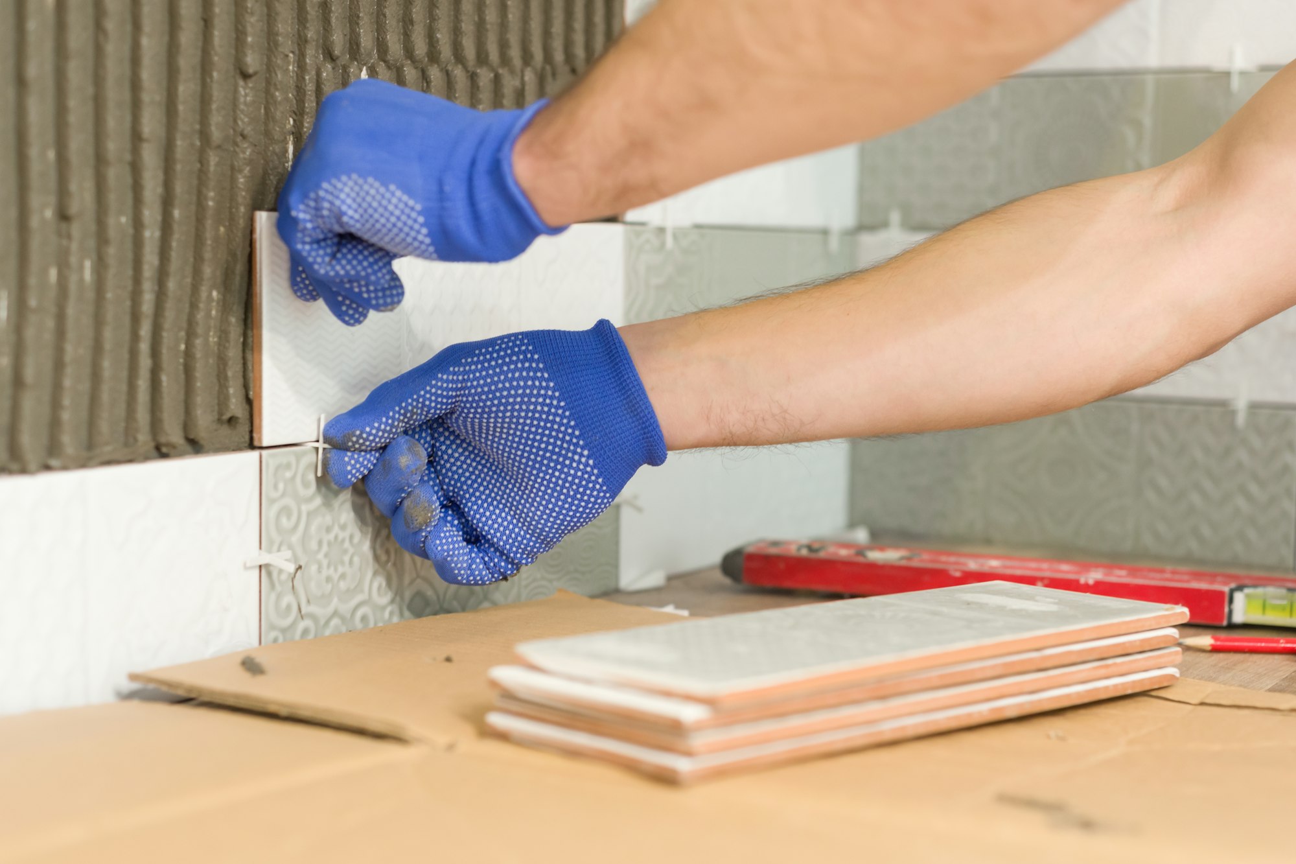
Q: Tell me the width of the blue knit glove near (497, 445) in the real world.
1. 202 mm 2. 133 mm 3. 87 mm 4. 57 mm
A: 3
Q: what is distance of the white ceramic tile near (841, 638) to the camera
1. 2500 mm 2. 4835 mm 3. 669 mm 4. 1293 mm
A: 3
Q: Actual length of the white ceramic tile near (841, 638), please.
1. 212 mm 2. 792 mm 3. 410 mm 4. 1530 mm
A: 1
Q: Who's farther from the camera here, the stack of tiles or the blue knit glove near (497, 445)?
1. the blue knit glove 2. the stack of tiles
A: 1
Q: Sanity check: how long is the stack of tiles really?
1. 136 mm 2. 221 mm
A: 2
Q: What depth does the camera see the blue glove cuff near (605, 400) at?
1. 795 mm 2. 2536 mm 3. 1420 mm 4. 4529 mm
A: 1
